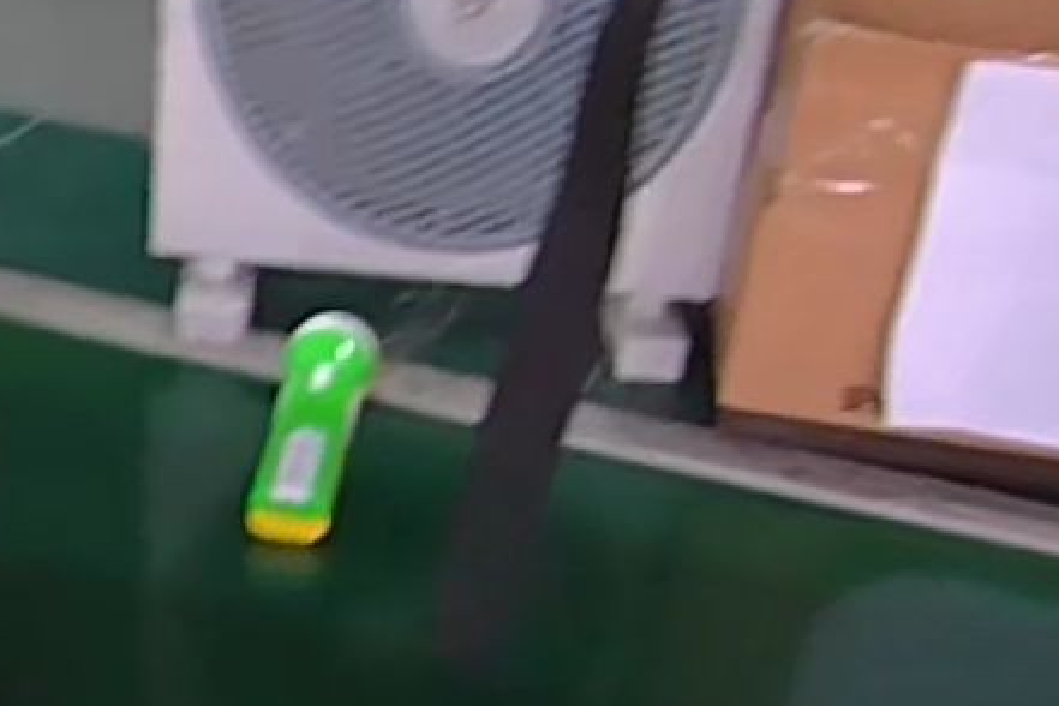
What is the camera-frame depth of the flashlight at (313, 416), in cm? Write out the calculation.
Edges: (342, 311), (274, 547)
Physical span across the view ≈ 14.3 cm
Apparent span = √((342 − 274)² + (547 − 311)²) = 246 px
Focal length ≈ 1650 px
Depth = focal length × physical span / apparent span = 1650 × 14.3 / 246 = 95.9 cm
